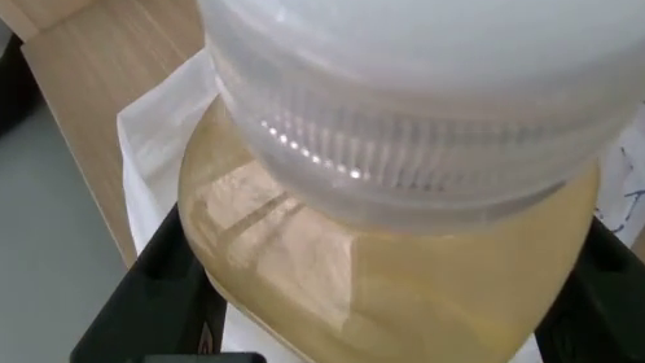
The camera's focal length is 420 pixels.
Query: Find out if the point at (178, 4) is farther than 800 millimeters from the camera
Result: No
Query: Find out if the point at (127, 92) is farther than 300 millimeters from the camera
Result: Yes
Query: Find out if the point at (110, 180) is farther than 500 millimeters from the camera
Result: No
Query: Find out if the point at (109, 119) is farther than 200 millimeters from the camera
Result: Yes
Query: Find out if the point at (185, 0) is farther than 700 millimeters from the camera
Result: No
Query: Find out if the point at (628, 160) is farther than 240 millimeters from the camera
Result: No
